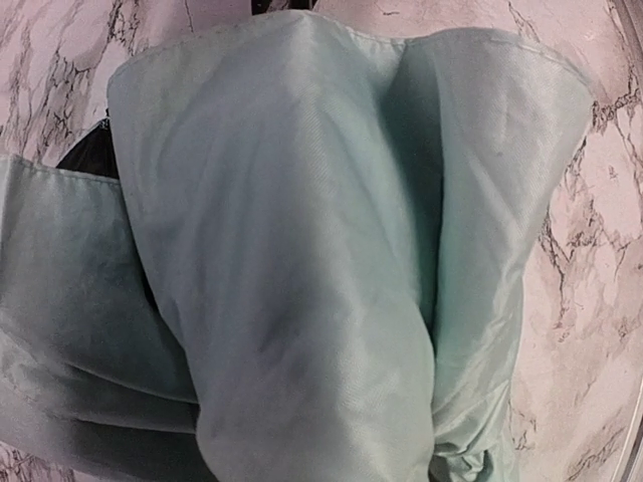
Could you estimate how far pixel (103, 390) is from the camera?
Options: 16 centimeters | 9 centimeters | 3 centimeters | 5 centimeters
9 centimeters
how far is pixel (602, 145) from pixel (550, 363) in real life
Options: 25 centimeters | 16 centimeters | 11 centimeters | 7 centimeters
11 centimeters
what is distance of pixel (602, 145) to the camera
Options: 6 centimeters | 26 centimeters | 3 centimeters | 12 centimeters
12 centimeters
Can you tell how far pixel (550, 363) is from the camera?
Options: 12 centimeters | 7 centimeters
12 centimeters
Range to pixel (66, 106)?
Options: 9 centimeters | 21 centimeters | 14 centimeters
14 centimeters
